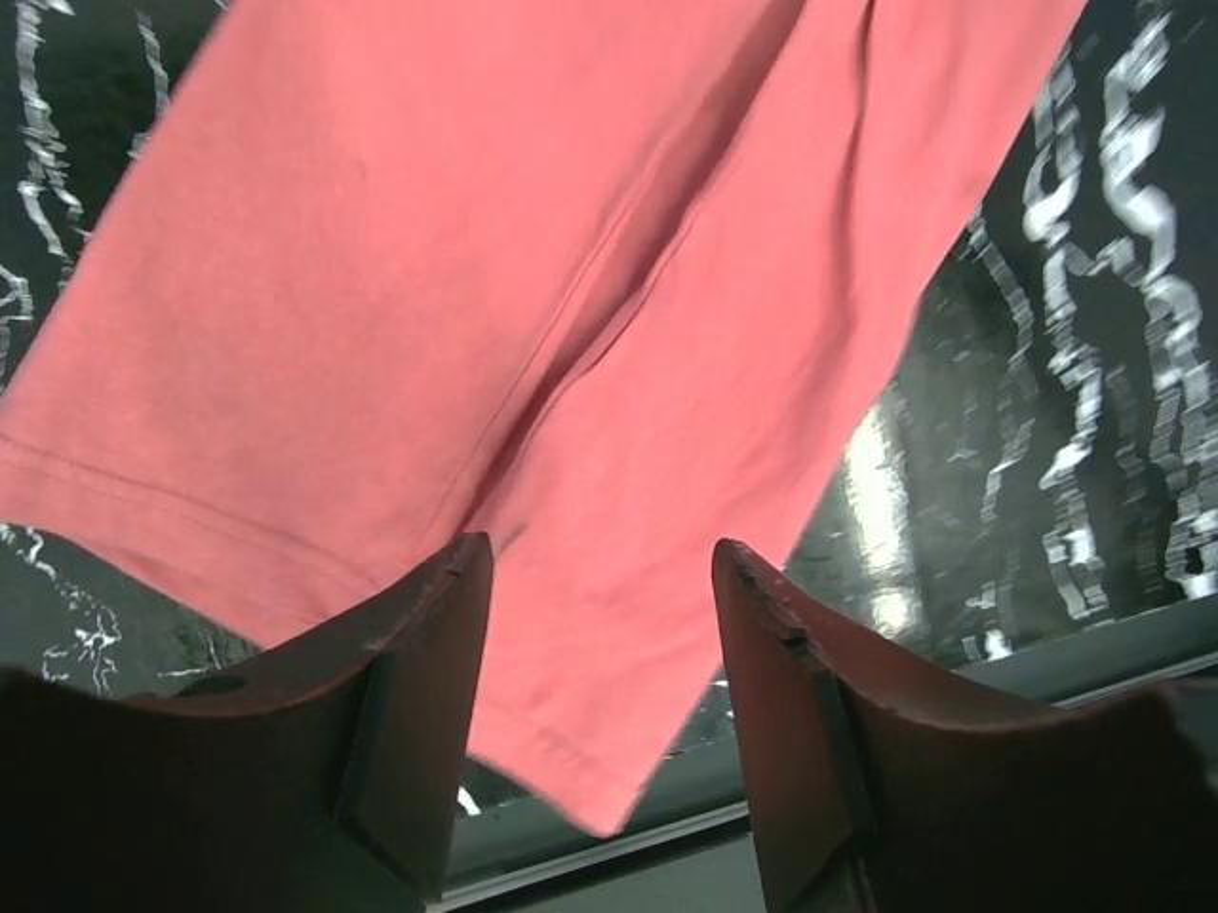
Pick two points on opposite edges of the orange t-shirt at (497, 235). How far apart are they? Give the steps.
Real size ≈ 24.7 cm
Edges: (190, 72), (855, 426)
Size in pixels = sqrt((855 - 190)^2 + (426 - 72)^2) = 753 px
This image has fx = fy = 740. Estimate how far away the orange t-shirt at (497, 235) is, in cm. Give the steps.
Distance = focal length * real size / size in pixels = 740 * 24.7 / 753 = 24.3 cm
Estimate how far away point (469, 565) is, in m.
0.12
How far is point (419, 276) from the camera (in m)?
0.24
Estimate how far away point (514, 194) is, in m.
0.24
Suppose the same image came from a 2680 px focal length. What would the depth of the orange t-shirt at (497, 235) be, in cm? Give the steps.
Distance = focal length * real size / size in pixels = 2680 * 24.7 / 753 = 87.9 cm
